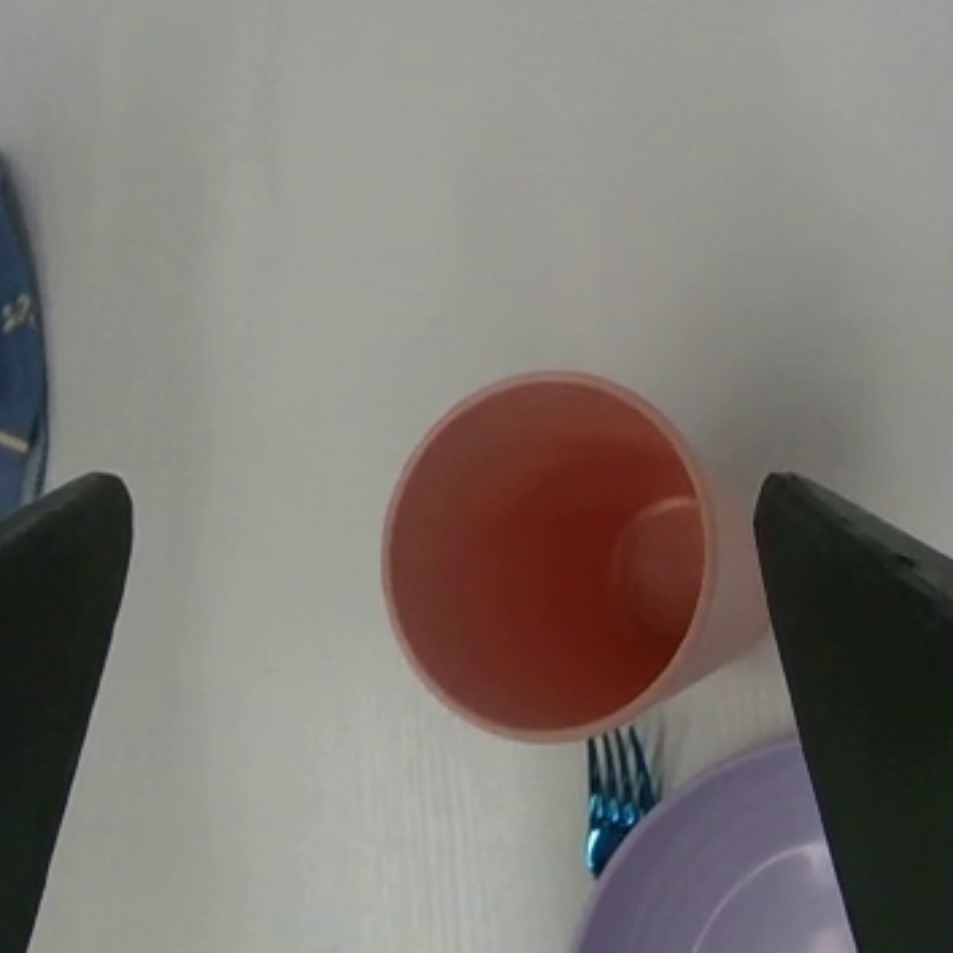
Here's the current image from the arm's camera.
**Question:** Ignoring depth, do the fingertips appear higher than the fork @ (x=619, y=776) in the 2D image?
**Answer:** yes

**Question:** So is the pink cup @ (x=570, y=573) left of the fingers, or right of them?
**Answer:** right

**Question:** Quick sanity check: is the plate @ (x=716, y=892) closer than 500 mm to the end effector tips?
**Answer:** yes

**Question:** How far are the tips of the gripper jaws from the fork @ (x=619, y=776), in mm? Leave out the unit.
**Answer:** 239

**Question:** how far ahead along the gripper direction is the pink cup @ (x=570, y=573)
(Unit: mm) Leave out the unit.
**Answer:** 82

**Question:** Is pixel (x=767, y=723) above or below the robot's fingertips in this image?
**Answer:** below

